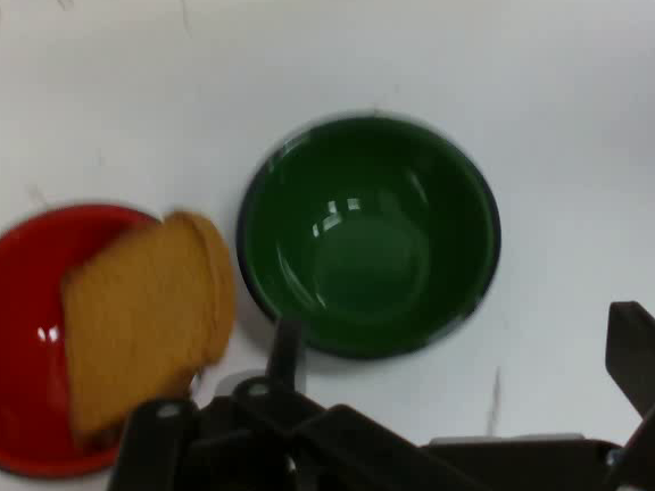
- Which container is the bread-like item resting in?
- The red bowl
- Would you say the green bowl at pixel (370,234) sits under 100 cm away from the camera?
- yep
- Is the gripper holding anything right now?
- No, its jaws are open and don't appear to be holding anything.
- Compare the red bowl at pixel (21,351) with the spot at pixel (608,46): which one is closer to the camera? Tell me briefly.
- Looks like the red bowl at pixel (21,351).
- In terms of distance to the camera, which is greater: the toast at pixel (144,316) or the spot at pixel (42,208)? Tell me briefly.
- The spot at pixel (42,208) is further away.
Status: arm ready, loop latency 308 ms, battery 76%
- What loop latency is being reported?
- 308 ms
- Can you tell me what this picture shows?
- A robot gripper is above a white surface with an empty green bowl and a red bowl that has a tan, bread-slice-shaped item in it.
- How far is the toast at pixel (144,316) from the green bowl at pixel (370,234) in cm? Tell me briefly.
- Around 14.6 cm.
